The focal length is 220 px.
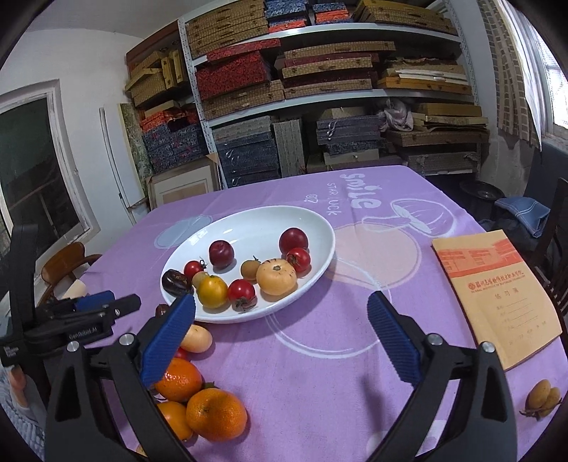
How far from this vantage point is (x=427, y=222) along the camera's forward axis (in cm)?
31.8

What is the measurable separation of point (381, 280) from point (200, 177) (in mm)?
1362

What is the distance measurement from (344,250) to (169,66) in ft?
5.694

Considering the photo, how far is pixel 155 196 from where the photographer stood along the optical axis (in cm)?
145.5

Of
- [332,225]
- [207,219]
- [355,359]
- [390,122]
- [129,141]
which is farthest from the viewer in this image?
[129,141]

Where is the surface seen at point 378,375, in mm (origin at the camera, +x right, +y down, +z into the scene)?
(84, 121, 144)

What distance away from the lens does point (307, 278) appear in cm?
25.5

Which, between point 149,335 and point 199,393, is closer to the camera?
point 149,335

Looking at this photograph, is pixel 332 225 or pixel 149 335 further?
pixel 332 225

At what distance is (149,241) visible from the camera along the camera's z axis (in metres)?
0.503

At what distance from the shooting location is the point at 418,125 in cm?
102.2

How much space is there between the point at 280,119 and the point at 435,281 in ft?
4.529

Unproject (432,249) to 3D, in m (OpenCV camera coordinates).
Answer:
(0.219, 0.022, 0.259)

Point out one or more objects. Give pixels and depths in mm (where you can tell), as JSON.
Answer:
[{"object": "purple tablecloth", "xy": [319, 372], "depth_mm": 163}, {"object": "orange notebook", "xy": [497, 295]}]

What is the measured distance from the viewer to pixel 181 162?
58.26 inches

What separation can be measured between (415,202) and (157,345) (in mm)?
472

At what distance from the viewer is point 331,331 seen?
200 mm

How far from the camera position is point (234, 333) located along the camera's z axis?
22.1 centimetres
